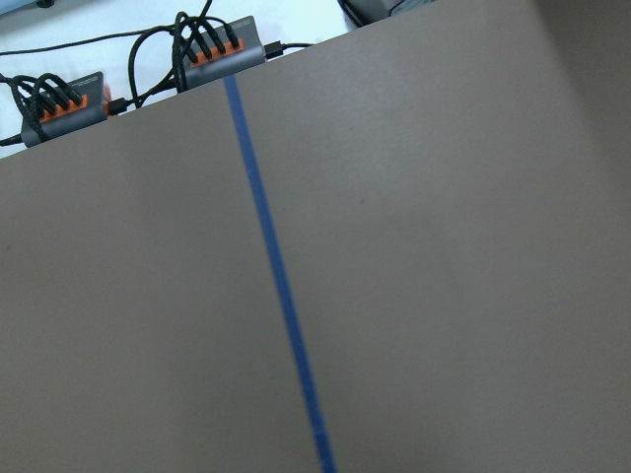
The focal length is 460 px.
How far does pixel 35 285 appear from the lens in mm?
368

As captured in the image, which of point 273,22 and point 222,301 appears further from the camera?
point 273,22

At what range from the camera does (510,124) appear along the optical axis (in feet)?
1.115

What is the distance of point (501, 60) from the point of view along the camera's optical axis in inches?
13.71

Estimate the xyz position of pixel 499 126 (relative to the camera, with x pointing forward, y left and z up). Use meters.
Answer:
(0.341, -0.136, 0.081)

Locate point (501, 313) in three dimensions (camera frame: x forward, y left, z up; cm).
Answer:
(32.0, -12.9, -5.5)

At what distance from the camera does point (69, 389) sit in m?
0.350

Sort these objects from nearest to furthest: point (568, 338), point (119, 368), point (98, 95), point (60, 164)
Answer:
point (568, 338)
point (119, 368)
point (60, 164)
point (98, 95)

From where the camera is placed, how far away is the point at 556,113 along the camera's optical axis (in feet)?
1.105

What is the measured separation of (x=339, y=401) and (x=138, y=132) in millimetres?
267

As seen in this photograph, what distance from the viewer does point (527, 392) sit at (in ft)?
1.016

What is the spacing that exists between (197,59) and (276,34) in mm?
91

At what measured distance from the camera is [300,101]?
364mm

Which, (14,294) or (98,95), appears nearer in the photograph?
(14,294)

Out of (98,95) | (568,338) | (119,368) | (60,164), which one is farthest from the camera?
(98,95)

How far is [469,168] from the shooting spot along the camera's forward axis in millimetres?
339

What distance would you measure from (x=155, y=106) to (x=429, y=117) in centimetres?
22.3

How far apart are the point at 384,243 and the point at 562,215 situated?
0.128 meters

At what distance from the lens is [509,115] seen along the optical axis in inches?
13.43

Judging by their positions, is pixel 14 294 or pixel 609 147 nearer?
pixel 609 147

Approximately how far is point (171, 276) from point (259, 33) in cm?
29.0

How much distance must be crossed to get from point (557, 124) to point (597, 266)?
107 mm

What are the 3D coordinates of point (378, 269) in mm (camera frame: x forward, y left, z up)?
(335, -45, -25)
